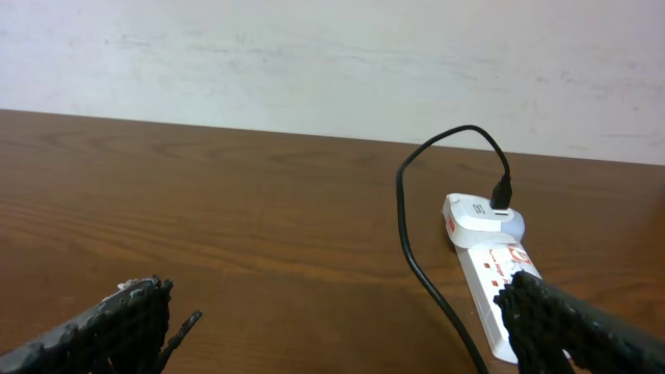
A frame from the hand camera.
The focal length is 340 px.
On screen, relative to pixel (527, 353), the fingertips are higher.
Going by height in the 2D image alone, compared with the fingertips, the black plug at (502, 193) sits higher.
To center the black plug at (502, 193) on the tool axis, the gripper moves 16.9 centimeters to the right and 7.4 centimeters down.
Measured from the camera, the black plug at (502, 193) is 33.1 centimeters away.
